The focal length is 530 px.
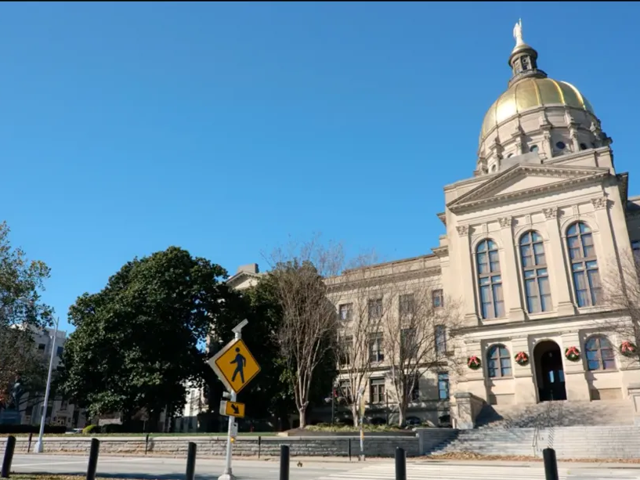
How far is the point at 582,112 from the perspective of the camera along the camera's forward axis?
55.6m

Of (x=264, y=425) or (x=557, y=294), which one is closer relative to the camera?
(x=557, y=294)

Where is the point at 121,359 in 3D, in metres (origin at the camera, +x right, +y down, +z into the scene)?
(-13.17, 7.96, 36.07)

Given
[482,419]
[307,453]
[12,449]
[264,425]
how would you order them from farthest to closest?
1. [264,425]
2. [482,419]
3. [307,453]
4. [12,449]

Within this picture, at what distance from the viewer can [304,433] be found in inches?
1071

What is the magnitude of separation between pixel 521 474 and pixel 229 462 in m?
10.2

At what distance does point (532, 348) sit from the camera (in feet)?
115

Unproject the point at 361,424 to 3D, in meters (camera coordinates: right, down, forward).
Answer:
(1.86, 8.16, 23.24)

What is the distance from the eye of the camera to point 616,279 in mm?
32028

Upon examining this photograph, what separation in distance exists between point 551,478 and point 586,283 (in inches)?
1279

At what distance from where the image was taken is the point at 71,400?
3954 centimetres

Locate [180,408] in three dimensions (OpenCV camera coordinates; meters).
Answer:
(-9.91, 12.04, 38.34)

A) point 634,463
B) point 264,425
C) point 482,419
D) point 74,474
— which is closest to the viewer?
point 74,474

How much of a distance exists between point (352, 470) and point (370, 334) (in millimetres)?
17001

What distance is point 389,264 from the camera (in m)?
47.3

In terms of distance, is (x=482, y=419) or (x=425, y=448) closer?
(x=425, y=448)

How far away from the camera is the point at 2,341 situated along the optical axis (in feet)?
134

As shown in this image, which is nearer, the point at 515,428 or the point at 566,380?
the point at 515,428

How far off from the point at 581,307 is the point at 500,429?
37.2ft

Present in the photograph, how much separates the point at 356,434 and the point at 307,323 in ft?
30.3

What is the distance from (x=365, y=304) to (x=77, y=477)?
2309 cm

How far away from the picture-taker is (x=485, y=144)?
61063 mm

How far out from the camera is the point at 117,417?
52545 millimetres
